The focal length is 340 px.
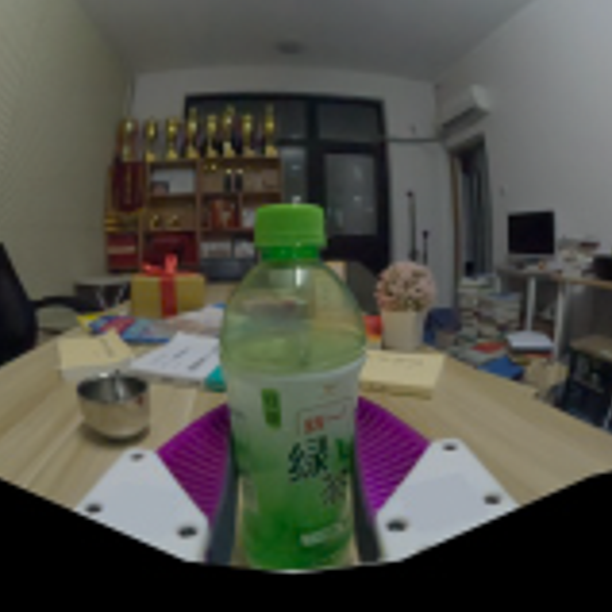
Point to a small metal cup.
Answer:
(113, 406)

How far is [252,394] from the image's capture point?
0.100 m

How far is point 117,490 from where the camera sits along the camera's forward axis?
0.239ft

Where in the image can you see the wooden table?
[17,425]

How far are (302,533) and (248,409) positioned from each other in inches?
2.57

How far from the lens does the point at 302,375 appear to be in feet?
0.316

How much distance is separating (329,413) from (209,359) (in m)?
0.422

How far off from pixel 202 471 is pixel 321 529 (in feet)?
0.205

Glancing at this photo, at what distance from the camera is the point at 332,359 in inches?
3.87

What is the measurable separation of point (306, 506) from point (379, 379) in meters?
0.349

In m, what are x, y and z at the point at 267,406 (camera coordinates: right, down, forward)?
(-0.012, 0.031, 0.100)

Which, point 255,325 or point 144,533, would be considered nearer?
point 144,533

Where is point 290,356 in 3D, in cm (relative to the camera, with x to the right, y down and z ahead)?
(-0.4, 1.4, 9.6)

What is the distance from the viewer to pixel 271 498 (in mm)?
111

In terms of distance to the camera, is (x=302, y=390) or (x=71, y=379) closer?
(x=302, y=390)

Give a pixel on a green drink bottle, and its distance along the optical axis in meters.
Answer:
(294,379), 0.096 meters

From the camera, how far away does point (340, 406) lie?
104mm

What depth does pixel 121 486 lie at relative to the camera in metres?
0.075

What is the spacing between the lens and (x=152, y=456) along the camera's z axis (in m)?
0.093
